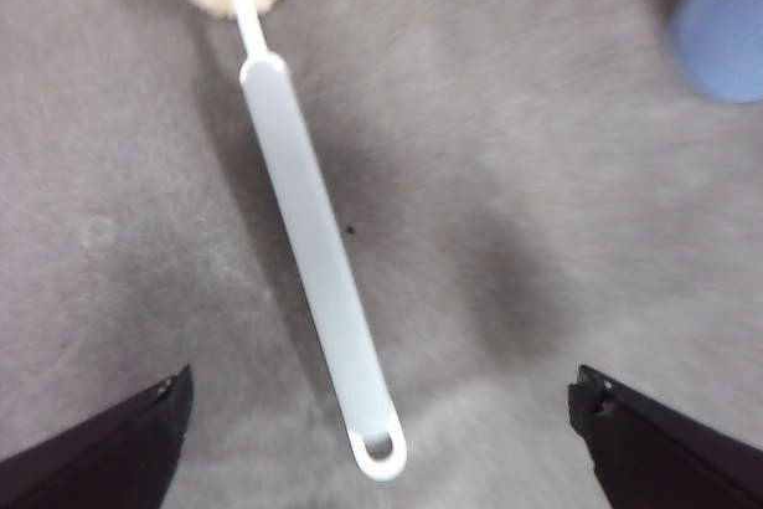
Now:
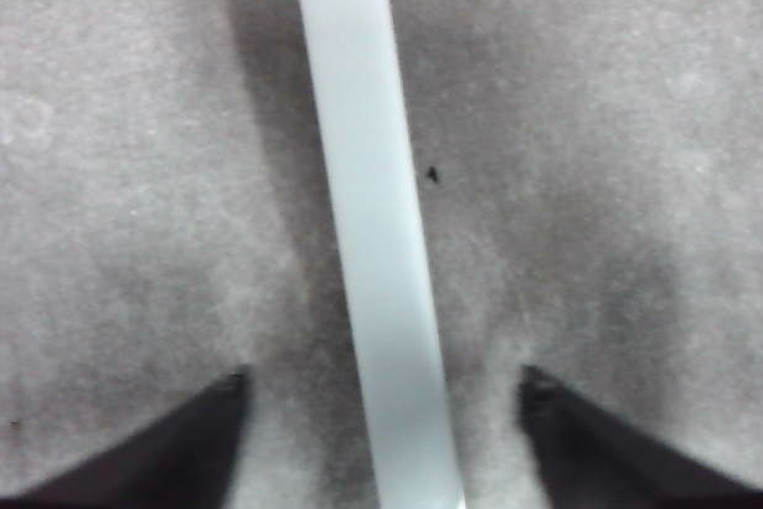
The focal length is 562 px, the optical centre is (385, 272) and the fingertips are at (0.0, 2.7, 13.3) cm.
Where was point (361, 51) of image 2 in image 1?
[300, 168]
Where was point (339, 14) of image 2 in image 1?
[283, 147]
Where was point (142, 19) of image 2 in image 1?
[162, 162]
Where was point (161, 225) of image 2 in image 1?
[189, 281]
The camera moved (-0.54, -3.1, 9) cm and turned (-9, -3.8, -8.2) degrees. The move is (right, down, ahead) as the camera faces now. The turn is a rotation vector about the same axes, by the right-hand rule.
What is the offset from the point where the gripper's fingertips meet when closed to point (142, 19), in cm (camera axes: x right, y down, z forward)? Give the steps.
Same point in image 1: (162, 162)
Lens distortion: small
With the camera's turn undone = (162, 162) rotated by (9, 3.8, 8.2) degrees = (219, 41)
Disparity in x = 219 - 142 = 77 px
Pixels from centre = 219 - 385 = -166 px
Depth = (focal length * move right - pixels from centre * move ahead) / disparity = (562 * (-0.54) - (-166) * 9) / 77 = (-303.48 - (-1494)) / 77 = 1190.52 / 77 = 15.5 cm
Right of the camera = (x - centre x) * depth / focal length = (142 - 385) * 15.5 / 562 = -6.7 cm
Down from the camera = (y - centre y) * depth / focal length = (19 - 272) * 15.5 / 562 = -7.0 cm
Offset = (right, down, depth) - fingertips = (-6.7, -7.0, 15.5) - (0.0, 2.7, 13.3) = (-6.7, -9.7, 2.2) cm
If I closed now, would that point be between the fingertips? no
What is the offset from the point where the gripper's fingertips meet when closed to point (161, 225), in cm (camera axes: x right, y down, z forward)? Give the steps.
Same point in image 1: (189, 281)
Lens distortion: small
With the camera's turn undone = (189, 281) rotated by (9, 3.8, 8.2) degrees = (235, 168)
Disparity in x = 235 - 161 = 74 px
Pixels from centre = 235 - 385 = -150 px
Depth = (focal length * move right - pixels from centre * move ahead) / disparity = (562 * (-0.54) - (-150) * 9) / 74 = (-303.48 - (-1350)) / 74 = 1046.52 / 74 = 14.1 cm
Right of the camera = (x - centre x) * depth / focal length = (161 - 385) * 14.1 / 562 = -5.6 cm
Down from the camera = (y - centre y) * depth / focal length = (225 - 272) * 14.1 / 562 = -1.2 cm
Offset = (right, down, depth) - fingertips = (-5.6, -1.2, 14.1) - (0.0, 2.7, 13.3) = (-5.6, -3.9, 0.8) cm
If I closed now, would that point be between the fingertips? no
